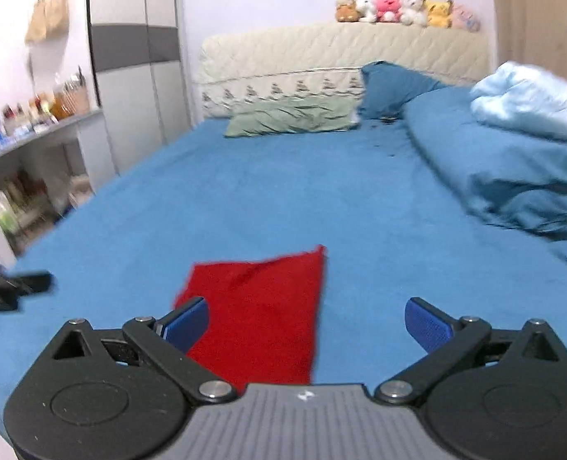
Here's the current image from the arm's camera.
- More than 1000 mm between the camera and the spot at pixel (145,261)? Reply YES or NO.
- NO.
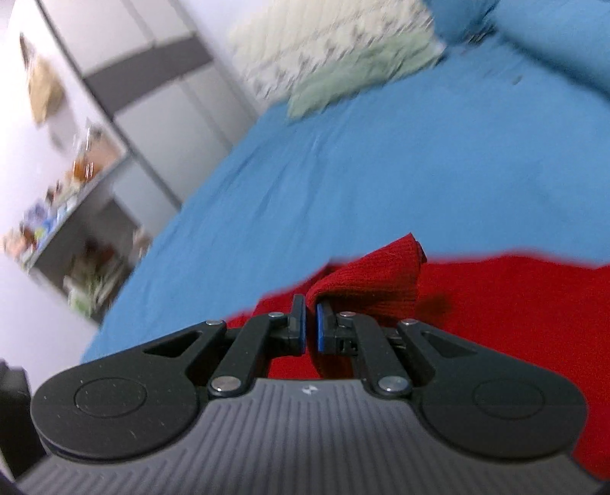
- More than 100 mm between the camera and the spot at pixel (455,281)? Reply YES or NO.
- YES.
